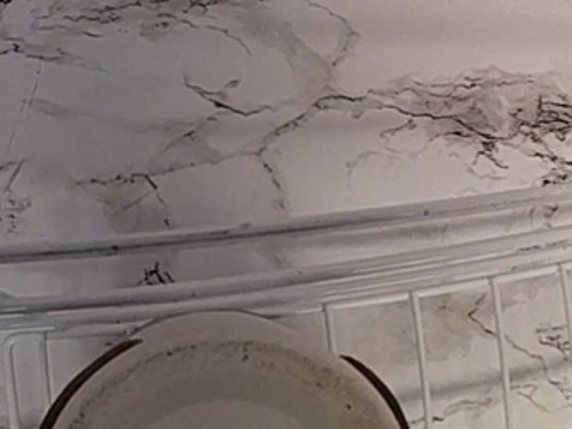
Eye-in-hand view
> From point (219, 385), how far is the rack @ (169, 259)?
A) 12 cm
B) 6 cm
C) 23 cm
A
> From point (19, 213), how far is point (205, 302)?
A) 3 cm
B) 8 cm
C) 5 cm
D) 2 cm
B
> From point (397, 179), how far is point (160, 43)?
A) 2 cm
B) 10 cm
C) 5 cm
B
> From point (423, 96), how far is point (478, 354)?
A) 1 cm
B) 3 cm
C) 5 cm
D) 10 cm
D
